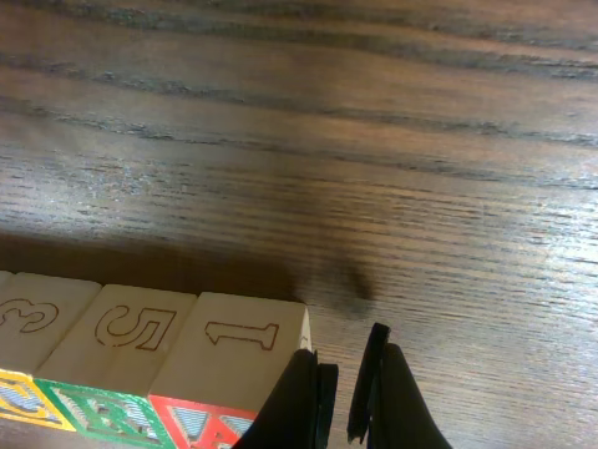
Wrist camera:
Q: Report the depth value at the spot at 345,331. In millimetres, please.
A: 108 mm
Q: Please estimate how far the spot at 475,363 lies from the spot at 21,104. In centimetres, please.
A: 12.2 cm
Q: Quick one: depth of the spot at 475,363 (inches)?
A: 4.1 in
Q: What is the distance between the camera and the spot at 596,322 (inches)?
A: 3.4 in
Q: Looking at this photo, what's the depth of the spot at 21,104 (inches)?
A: 3.4 in
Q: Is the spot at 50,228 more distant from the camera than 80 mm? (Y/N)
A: Y
